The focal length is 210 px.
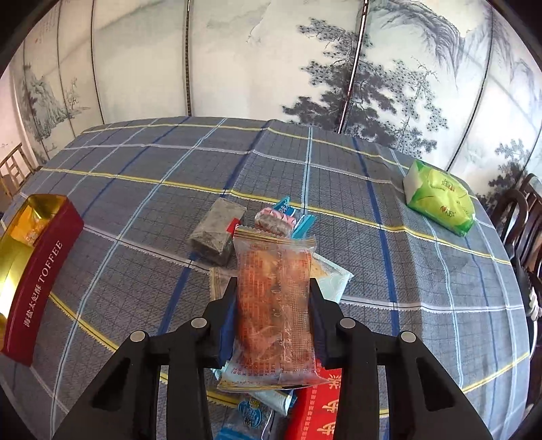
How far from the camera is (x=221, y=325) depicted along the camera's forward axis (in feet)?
0.251

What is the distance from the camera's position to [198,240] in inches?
7.20

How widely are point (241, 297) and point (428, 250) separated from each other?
267 millimetres

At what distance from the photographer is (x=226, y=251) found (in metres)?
0.187

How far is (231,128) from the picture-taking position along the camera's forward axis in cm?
41.7

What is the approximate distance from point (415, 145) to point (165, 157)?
0.748 meters

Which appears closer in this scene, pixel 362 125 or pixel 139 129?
pixel 139 129

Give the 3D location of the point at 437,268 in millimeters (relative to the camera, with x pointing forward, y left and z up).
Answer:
(210, -222, -53)

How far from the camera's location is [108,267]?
177mm

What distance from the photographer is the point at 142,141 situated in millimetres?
369

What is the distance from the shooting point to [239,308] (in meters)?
0.105

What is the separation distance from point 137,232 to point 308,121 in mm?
562

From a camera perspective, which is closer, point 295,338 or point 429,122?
point 295,338

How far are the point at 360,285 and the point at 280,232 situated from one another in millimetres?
103

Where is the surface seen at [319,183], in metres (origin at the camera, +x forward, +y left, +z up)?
(0.301, -0.070, 0.069)

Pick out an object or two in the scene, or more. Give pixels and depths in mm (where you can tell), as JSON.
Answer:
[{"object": "red packet", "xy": [321, 406]}, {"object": "orange-brown pastry", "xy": [275, 305], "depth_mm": 105}, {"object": "pink-striped sweet", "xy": [274, 222], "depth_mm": 174}, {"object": "grey-wrapped block", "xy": [216, 233], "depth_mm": 190}, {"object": "green tissue pack", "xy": [440, 200], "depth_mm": 246}, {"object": "tin", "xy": [43, 270]}]

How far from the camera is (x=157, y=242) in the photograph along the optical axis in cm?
20.6

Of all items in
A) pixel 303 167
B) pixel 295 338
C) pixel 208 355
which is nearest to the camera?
pixel 208 355
